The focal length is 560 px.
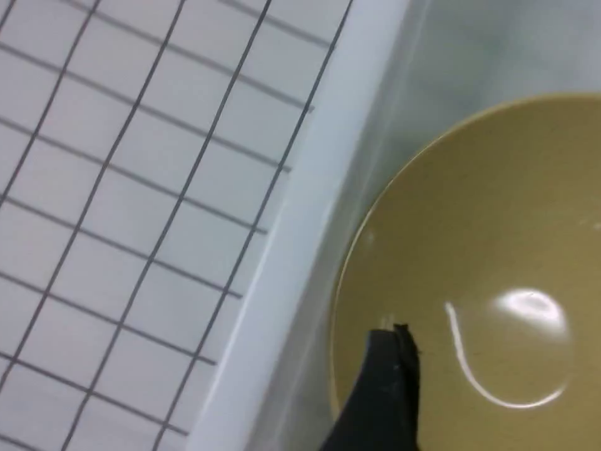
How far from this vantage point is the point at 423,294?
283 millimetres

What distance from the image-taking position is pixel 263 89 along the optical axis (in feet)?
1.161

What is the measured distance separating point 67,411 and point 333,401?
173 mm

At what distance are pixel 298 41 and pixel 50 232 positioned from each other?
0.190 metres

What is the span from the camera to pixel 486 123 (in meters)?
0.248

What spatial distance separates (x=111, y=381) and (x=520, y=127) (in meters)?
0.261

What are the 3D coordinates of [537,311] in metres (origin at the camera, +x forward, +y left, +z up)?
(0.298, -0.128, -0.046)

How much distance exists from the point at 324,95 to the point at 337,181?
3.1cm

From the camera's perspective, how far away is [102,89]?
35.8cm

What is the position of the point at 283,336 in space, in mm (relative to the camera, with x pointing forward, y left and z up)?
(203, 6, -40)

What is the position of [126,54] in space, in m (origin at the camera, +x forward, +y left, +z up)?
(0.361, 0.108, 0.106)

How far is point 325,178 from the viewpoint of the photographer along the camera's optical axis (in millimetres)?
204

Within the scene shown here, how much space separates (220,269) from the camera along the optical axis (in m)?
0.340

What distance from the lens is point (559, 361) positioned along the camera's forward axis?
29.4cm

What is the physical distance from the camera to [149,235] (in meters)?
0.345

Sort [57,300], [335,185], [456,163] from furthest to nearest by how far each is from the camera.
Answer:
[57,300] → [456,163] → [335,185]

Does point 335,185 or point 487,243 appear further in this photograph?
point 487,243

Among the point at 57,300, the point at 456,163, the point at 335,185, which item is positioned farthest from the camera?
the point at 57,300

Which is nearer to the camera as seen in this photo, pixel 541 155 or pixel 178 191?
pixel 541 155

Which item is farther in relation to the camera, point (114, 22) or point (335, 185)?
point (114, 22)

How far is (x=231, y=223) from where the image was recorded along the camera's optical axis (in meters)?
0.343

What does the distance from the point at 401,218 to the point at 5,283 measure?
236 millimetres

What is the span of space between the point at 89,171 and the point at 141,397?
0.138 m
